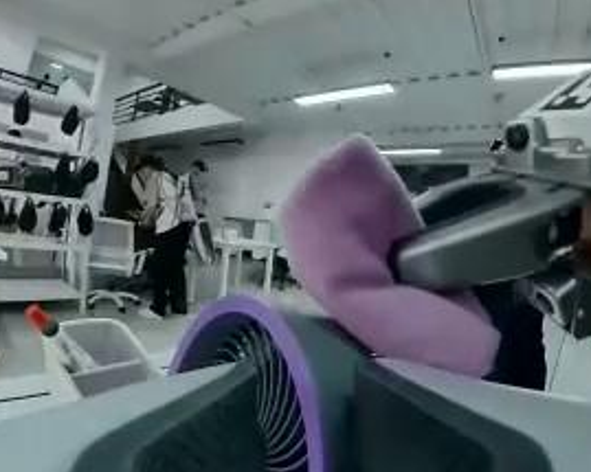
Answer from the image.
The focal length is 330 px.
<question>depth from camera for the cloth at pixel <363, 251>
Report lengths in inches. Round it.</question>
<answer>Approximately 6 in</answer>
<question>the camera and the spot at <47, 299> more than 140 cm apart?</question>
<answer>Yes</answer>
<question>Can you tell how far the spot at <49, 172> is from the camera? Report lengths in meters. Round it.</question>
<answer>Approximately 2.44 m</answer>
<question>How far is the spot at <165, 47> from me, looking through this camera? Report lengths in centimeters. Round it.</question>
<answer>Approximately 317 cm</answer>
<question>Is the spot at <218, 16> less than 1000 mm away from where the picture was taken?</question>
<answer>No</answer>
